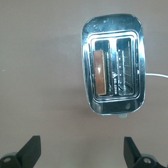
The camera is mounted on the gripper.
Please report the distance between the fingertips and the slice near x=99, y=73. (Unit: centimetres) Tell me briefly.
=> That's about 16.8 centimeters.
